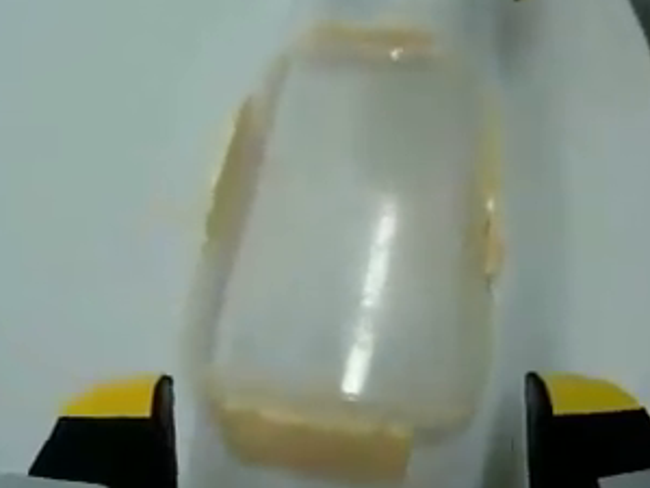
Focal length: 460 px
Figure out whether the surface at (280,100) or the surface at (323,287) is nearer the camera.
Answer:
The surface at (323,287) is the nearer one.
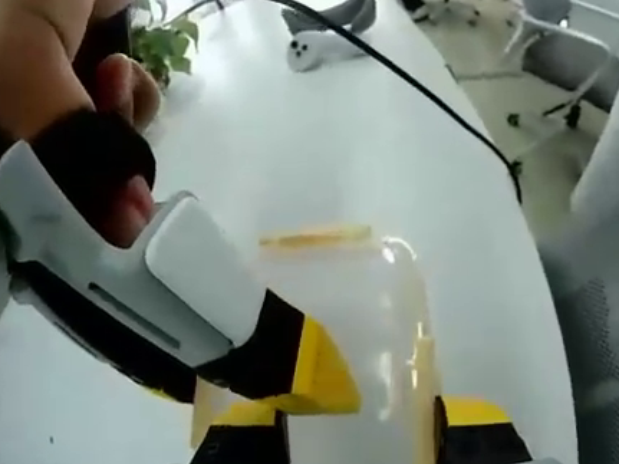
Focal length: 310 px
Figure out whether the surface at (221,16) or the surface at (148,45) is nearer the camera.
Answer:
The surface at (148,45) is the nearer one.
